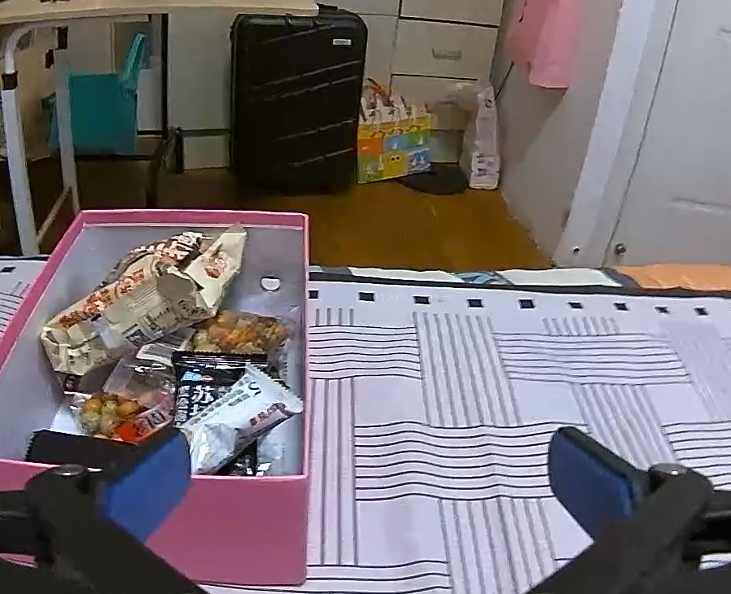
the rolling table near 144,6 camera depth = 81 cm
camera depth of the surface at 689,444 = 46 cm
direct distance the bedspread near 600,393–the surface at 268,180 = 134 cm
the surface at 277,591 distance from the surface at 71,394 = 22 cm
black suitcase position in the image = 299,100
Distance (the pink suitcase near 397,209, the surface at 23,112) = Not found
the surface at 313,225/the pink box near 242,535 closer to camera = The pink box near 242,535
